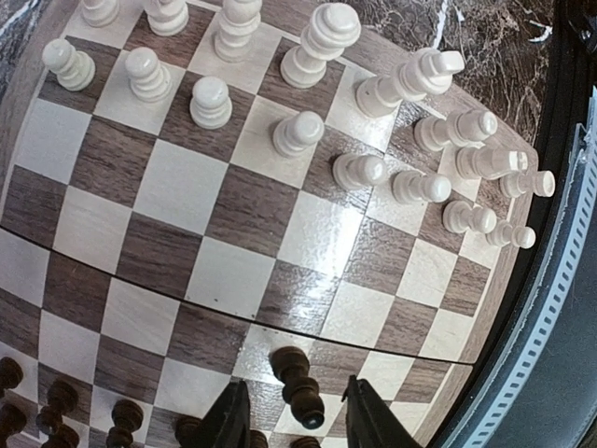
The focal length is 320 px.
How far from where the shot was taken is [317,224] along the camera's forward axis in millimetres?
132

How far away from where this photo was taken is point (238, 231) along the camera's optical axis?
0.411 ft

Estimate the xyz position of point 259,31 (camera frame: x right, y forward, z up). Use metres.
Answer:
(-0.013, 0.118, 0.082)

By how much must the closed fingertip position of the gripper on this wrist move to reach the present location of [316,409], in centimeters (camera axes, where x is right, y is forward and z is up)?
(0.7, 0.6, -0.9)

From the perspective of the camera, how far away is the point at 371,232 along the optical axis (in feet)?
0.453

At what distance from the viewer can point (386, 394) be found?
15.2cm

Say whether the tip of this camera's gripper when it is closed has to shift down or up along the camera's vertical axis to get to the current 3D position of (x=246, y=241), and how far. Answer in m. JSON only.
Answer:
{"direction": "up", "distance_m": 0.048}

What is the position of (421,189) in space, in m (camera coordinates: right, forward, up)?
(0.053, 0.121, 0.014)

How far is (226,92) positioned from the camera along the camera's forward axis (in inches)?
3.69

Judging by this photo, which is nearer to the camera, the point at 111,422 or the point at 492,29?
the point at 111,422

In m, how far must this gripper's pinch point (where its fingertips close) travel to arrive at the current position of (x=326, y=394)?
0.061

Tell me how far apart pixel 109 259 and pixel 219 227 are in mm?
48

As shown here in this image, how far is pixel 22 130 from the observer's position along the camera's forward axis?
0.099 m

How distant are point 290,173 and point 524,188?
0.128 metres

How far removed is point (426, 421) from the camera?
164 mm

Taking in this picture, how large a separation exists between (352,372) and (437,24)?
21.1 cm

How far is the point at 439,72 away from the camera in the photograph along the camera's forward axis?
0.268 ft

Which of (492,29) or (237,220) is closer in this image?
(237,220)

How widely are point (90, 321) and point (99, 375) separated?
0.028 metres

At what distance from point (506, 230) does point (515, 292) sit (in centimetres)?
9.4

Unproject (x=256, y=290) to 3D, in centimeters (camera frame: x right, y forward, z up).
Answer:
(-1.4, 12.9, -2.7)

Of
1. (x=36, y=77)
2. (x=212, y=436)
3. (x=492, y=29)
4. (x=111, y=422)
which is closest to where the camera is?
(x=212, y=436)

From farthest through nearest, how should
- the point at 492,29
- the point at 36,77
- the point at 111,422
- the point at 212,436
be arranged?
the point at 492,29, the point at 111,422, the point at 36,77, the point at 212,436

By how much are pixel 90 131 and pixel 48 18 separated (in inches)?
2.53

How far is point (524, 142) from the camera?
0.157 m

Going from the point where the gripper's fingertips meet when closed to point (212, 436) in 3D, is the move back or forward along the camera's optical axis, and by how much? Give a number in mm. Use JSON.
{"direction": "back", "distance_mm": 31}
